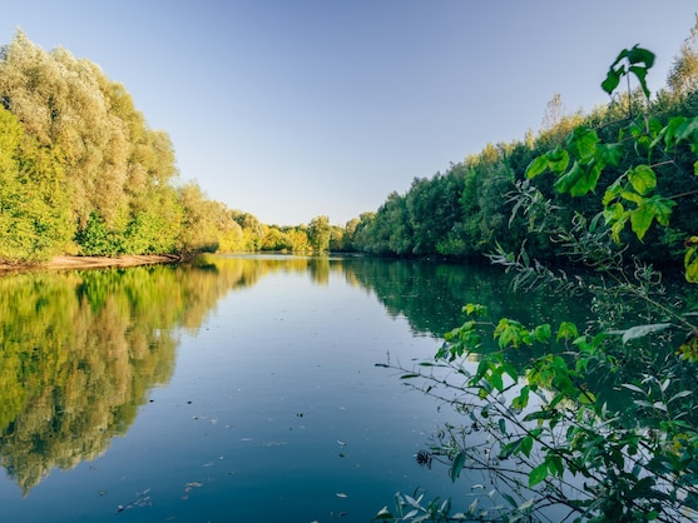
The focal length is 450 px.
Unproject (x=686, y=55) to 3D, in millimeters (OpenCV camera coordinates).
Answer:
(35113, -21492, 48183)

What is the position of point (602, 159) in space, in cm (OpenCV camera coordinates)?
(102, -41, 186)

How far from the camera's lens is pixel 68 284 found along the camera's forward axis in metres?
30.3

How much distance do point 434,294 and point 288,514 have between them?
930 inches

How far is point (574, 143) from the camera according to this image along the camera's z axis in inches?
76.9

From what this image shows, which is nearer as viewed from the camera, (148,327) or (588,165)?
(588,165)

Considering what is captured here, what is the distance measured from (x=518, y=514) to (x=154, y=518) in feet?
15.6

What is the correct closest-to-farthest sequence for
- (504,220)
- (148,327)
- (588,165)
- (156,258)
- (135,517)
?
(588,165) → (135,517) → (148,327) → (504,220) → (156,258)

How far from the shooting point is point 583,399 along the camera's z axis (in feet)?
10.6

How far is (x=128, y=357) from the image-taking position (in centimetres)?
1278

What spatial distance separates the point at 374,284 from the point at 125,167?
97.0 ft

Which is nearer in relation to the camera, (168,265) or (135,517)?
(135,517)

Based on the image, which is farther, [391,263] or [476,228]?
[391,263]

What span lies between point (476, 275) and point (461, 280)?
21.3 feet

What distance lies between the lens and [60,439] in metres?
7.48

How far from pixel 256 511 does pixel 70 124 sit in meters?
42.9

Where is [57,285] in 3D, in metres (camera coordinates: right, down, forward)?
(-19.46, 1.63, 29.20)

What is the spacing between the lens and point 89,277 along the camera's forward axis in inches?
1463

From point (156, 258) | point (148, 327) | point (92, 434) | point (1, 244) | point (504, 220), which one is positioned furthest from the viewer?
point (156, 258)

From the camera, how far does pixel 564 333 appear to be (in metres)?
3.31

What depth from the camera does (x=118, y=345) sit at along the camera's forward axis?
14.0 meters

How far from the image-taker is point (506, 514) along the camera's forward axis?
2848 millimetres

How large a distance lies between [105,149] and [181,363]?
126 ft
